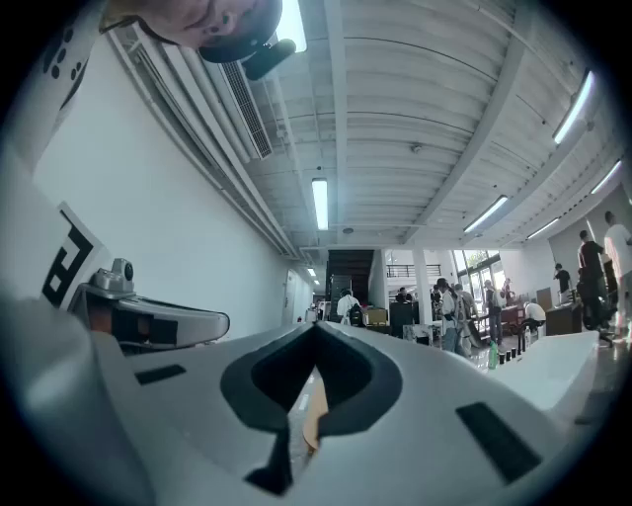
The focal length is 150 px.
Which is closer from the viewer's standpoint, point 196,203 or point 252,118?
point 252,118

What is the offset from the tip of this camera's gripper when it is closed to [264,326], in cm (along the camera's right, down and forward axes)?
(-106.5, 156.3, 280.0)

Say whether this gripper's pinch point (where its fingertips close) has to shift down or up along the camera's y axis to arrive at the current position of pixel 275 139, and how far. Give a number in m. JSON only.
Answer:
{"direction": "up", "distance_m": 1.323}

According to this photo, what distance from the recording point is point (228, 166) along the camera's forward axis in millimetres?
1448

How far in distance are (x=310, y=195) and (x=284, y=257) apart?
2.237 m

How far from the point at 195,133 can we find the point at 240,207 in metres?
1.155

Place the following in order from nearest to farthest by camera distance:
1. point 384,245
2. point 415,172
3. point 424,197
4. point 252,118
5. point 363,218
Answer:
point 252,118 < point 415,172 < point 424,197 < point 363,218 < point 384,245

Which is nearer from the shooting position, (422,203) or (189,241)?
(189,241)

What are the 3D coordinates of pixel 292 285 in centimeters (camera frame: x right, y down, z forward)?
(-71.6, 113.2, 487.3)

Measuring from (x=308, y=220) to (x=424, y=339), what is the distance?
3199mm

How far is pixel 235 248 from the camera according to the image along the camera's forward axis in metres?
2.115

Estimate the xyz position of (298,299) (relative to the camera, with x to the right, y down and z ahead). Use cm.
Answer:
(-58.0, 182.1, 539.6)

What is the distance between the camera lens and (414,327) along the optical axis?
7.435 ft

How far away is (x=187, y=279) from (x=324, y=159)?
2.071 meters

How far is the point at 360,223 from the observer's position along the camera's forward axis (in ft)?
8.612

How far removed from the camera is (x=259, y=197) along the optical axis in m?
1.925

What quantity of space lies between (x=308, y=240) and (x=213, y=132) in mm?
3008

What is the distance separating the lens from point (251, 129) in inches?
44.22

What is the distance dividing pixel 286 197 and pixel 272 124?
1175 mm

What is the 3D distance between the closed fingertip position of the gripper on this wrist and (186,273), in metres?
1.757

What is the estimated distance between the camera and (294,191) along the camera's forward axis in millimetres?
2209

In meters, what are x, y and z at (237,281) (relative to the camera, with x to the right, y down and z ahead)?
(-1.193, 0.465, 2.145)

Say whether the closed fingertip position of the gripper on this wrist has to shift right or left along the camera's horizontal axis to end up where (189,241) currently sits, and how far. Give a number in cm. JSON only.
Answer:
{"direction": "left", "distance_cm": 131.8}

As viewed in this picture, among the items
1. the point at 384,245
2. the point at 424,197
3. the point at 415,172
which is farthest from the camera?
the point at 384,245

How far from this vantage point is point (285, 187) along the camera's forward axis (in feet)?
7.029

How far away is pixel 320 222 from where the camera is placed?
7.943ft

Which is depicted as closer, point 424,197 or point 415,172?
point 415,172
